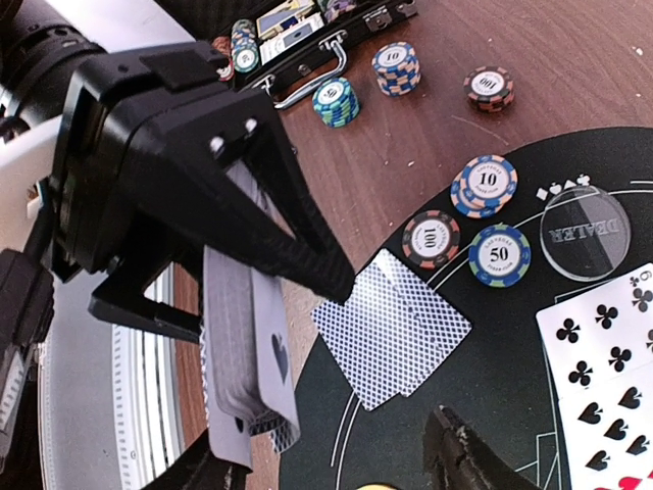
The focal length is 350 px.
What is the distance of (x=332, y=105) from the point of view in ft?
0.97

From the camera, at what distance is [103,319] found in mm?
118

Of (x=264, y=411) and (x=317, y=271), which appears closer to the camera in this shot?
(x=264, y=411)

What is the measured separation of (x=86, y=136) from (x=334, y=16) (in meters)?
0.34

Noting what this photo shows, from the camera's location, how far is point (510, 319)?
18.6cm

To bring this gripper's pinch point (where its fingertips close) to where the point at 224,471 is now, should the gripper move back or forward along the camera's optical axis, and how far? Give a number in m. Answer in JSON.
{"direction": "back", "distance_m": 0.019}

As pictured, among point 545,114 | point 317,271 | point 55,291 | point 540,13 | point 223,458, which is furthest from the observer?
point 55,291

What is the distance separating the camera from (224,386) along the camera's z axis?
0.07m

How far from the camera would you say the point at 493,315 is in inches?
7.56

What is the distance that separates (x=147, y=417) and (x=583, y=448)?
401mm

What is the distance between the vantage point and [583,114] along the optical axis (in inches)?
7.81

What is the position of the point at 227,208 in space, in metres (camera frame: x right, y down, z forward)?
(-0.026, -0.008, 0.083)

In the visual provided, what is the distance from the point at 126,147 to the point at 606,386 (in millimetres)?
238

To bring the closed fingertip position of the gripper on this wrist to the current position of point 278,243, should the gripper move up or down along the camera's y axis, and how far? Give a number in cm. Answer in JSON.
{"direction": "up", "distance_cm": 5.4}

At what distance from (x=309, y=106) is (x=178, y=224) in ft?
0.99

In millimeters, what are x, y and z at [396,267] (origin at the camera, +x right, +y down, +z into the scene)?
(44, 18, 234)

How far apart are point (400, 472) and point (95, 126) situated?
23.3 centimetres

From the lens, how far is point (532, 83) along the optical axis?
0.748ft

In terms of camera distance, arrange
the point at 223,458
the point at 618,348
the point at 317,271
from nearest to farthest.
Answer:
the point at 223,458, the point at 317,271, the point at 618,348

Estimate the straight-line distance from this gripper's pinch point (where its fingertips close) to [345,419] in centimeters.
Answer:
14.0

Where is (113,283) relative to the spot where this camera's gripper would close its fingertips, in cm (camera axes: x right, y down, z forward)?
(-8.8, -3.8, 2.6)

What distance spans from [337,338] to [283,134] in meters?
0.16

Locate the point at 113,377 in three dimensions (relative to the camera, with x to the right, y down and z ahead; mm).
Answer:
(-288, 179, 373)

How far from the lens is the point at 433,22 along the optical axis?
0.30 metres

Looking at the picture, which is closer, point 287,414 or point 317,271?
point 287,414

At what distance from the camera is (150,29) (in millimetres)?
466
